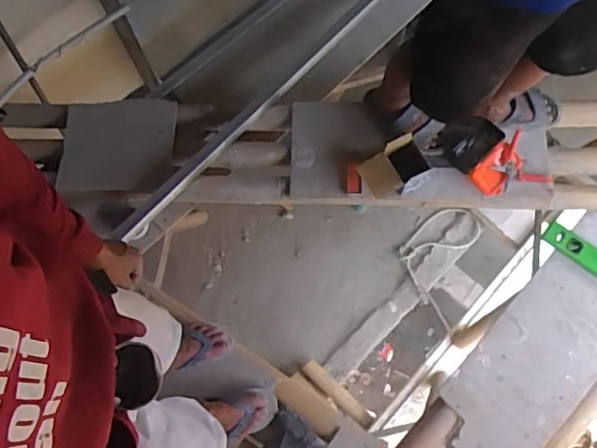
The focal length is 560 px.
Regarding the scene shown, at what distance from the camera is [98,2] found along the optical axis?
1825mm

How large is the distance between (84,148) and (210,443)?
1.164m

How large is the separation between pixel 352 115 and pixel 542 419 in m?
1.024

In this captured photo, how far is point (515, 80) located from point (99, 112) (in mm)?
1281

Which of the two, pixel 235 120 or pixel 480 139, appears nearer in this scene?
pixel 480 139

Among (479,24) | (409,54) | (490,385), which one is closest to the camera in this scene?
(479,24)

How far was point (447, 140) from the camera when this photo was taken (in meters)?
1.650

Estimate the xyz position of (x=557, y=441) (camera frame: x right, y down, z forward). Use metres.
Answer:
(0.721, 0.605, 1.543)

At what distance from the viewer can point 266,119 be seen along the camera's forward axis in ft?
5.777

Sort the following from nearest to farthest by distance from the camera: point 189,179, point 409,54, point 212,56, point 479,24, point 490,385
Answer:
point 479,24 < point 409,54 < point 490,385 < point 189,179 < point 212,56

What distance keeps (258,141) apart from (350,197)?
0.368 meters

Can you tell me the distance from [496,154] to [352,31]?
0.657 metres

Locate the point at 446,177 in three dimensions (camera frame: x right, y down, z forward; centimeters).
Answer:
(43.2, -13.7, 161.9)

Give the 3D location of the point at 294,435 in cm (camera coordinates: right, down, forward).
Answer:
(-1.1, 54.3, 142.1)

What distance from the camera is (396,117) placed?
1.621 m

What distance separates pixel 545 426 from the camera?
152.5cm

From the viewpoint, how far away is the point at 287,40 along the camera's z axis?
6.615 ft

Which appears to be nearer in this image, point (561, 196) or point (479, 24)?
point (479, 24)

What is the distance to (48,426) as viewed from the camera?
42.2cm

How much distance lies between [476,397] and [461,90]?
0.894 meters

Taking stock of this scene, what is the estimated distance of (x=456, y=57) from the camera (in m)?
0.981

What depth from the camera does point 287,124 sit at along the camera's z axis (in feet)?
5.765

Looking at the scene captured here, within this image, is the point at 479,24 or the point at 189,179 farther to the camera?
the point at 189,179
